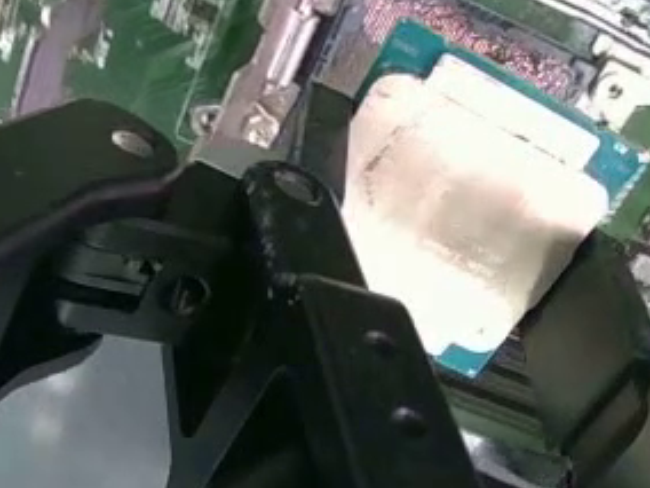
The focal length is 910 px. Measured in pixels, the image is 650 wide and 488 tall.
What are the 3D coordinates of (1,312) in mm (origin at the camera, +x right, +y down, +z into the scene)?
(-32, 7, 92)

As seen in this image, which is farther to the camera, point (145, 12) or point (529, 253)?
point (145, 12)

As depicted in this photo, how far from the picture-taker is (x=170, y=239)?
105mm

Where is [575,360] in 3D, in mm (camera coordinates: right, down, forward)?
(39, 18, 140)

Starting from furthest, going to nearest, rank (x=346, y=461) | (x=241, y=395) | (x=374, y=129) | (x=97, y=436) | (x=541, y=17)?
(x=97, y=436) > (x=541, y=17) > (x=374, y=129) > (x=241, y=395) > (x=346, y=461)

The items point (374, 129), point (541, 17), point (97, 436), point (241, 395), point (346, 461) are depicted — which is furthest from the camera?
point (97, 436)

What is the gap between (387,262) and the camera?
15.3cm

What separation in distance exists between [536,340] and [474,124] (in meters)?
0.039

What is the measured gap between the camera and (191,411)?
0.108 metres

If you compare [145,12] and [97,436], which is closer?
[145,12]

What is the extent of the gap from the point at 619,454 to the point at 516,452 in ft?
0.528

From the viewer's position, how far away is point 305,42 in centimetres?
20.4

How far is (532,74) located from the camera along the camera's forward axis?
0.677 ft

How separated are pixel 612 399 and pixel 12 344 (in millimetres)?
81

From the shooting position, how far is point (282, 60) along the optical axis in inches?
8.04

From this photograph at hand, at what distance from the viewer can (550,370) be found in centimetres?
14.5

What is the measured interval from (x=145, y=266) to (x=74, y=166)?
15 millimetres

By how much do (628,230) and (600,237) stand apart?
87 mm

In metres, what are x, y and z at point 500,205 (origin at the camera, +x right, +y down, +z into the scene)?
(0.028, -0.006, 0.146)

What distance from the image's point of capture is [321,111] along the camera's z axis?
0.143m

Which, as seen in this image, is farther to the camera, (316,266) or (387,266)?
(387,266)

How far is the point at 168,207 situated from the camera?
111 mm
